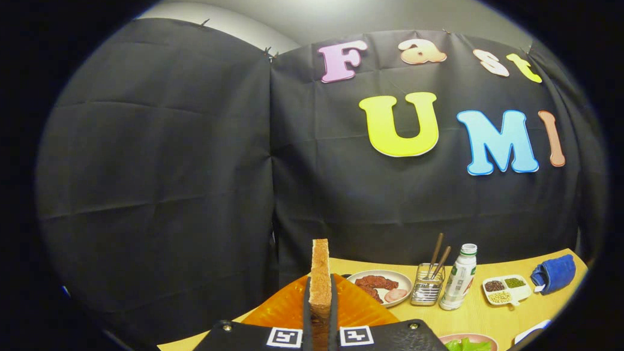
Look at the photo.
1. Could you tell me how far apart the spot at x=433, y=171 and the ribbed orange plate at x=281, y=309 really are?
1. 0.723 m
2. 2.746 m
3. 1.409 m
1
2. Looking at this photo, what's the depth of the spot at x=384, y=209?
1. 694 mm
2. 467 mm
1
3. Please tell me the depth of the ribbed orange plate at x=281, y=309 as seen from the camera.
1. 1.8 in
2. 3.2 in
2
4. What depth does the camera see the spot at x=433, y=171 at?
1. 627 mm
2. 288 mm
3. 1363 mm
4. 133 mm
1
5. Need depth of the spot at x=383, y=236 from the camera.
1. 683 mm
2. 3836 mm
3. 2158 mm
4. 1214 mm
1
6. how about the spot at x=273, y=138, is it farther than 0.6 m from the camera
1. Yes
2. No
1
